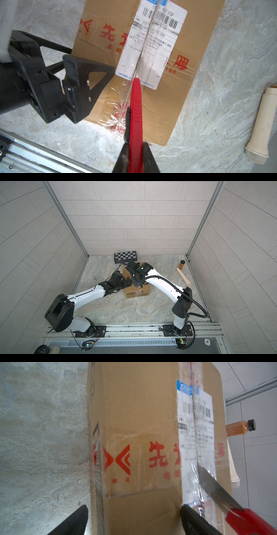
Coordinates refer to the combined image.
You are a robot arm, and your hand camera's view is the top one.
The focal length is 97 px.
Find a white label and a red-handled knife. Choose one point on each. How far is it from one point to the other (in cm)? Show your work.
White label: at (158, 49), depth ≈ 16.1 cm
Red-handled knife: at (136, 104), depth ≈ 10.8 cm
Difference across the image ≈ 8.9 cm
Depth difference = 16.1 − 10.8 = 5.3 cm
Distance = √(difference across the image² + depth difference²) = √(8.9² + 5.3²) = 10.4 cm
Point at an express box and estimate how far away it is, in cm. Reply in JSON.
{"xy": [163, 114], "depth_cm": 17.4}
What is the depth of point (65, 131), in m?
0.29
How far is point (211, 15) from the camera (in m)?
0.16
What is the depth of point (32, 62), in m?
0.08
